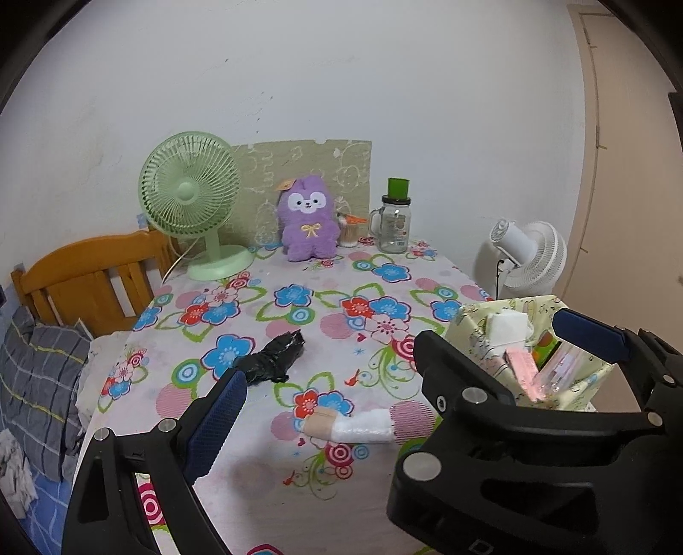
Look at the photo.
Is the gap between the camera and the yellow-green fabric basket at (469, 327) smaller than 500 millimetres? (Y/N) Y
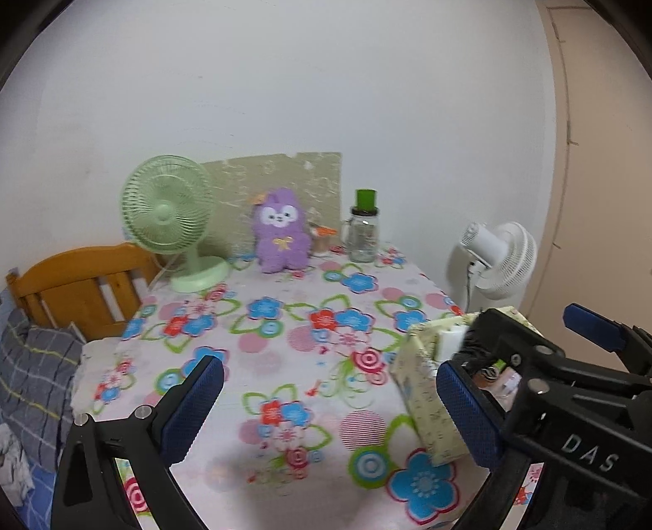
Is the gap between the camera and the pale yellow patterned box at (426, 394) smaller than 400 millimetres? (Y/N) Y
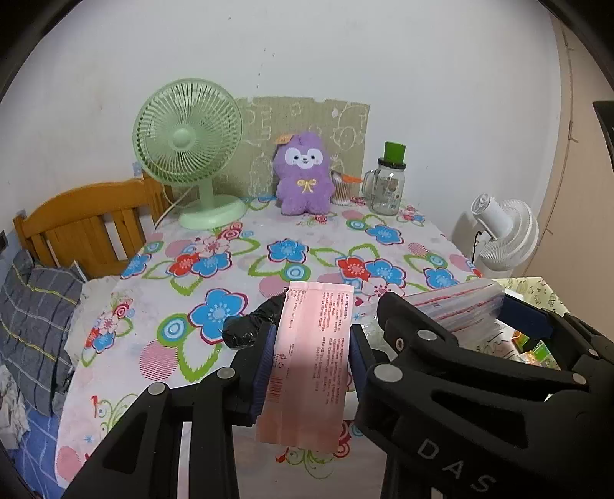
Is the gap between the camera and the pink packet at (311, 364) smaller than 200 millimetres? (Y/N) Y
